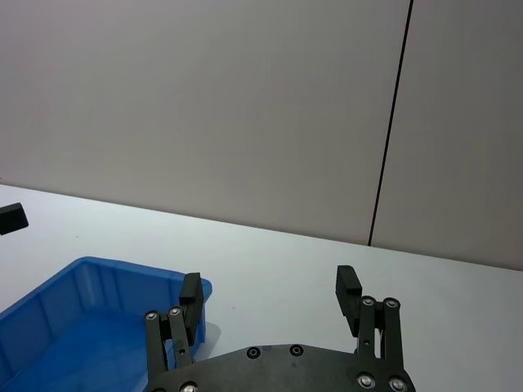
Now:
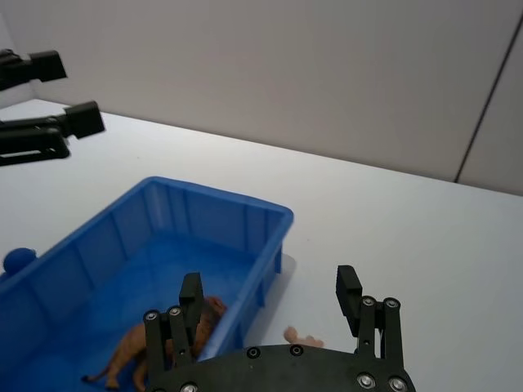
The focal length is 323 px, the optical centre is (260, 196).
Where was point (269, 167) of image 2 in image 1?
[204, 241]
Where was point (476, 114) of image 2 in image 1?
[373, 188]
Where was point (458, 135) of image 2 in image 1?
[363, 206]
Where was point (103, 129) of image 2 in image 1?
[26, 225]
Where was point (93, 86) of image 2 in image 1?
[38, 169]
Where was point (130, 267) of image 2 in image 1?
[55, 349]
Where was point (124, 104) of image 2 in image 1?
[69, 185]
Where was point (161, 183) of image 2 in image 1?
[92, 263]
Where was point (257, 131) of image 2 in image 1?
[195, 207]
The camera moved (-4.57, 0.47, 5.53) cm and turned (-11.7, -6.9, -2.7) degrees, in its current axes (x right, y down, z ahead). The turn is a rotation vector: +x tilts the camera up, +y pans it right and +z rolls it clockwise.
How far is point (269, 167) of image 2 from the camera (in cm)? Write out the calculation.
In image 1: (204, 241)
Lens distortion: small
With the camera's turn undone = (204, 241) rotated by (11.7, 6.9, 2.7) degrees = (243, 173)
Parallax in x = 243 − 269 = -26 px
Pixels from centre = 243 − 260 = -17 px
Depth = (focal length × move right − pixels from centre × move ahead) / parallax = (323 × (-4.57) − (-17) × 5.53) / (-26) = (-1476.11 − (-94.01)) / (-26) = -1382.1 / (-26) = 53.2 cm
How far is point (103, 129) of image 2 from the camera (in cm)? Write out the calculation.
In image 1: (26, 225)
Lens distortion: small
With the camera's turn undone = (26, 225) rotated by (11.7, 6.9, 2.7) degrees = (80, 150)
Parallax in x = 80 − 103 = -23 px
Pixels from centre = 80 − 260 = -180 px
Depth = (focal length × move right − pixels from centre × move ahead) / parallax = (323 × (-4.57) − (-180) × 5.53) / (-23) = (-1476.11 − (-995.4)) / (-23) = -480.71 / (-23) = 20.9 cm
